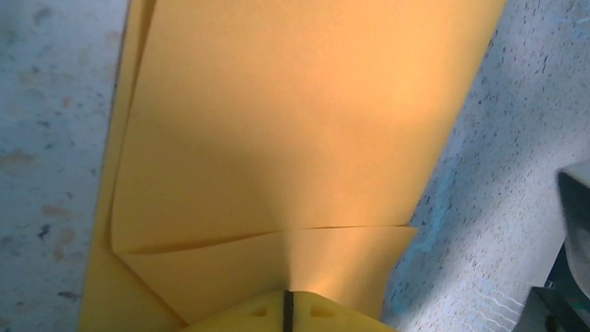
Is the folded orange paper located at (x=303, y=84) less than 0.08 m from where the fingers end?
Yes.

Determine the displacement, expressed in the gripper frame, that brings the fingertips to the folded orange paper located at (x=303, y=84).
Right: 0.003 m / up: 0.054 m / forward: 0.006 m.

